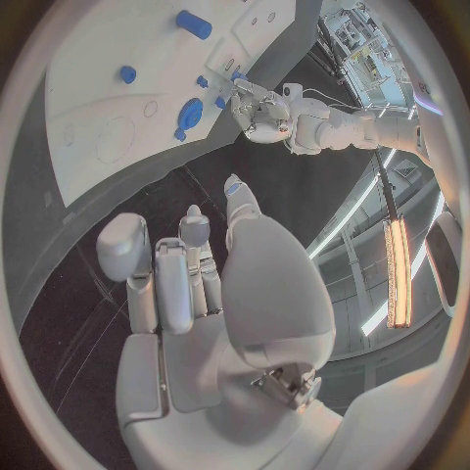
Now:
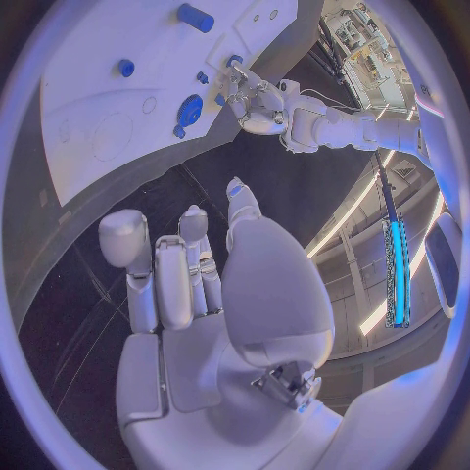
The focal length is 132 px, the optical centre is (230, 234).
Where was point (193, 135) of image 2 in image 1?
[194, 137]
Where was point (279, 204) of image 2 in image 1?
[280, 205]
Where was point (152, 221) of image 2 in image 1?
[153, 223]
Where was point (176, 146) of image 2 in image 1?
[178, 148]
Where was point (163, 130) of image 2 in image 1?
[164, 133]
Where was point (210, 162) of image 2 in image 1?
[211, 163]
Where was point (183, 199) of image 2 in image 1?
[184, 200]
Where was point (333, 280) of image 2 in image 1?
[334, 281]
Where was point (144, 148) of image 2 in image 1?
[146, 151]
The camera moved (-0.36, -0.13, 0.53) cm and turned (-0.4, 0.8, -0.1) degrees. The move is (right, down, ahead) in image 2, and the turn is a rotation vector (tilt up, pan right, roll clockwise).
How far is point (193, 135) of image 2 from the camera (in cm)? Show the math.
Match in image 1: (194, 137)
Lens distortion: too large to triangulate
Depth by eye ~ 31.7 cm
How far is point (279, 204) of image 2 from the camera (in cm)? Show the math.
Match in image 1: (280, 205)
Lens distortion: small
Corrected for the turn = (280, 205) rotated by (0.4, -0.8, 0.1) degrees = (278, 204)
Shift in x = 278 - 279 = -1 px, too small to triangulate
Depth by eye ~ 95.4 cm
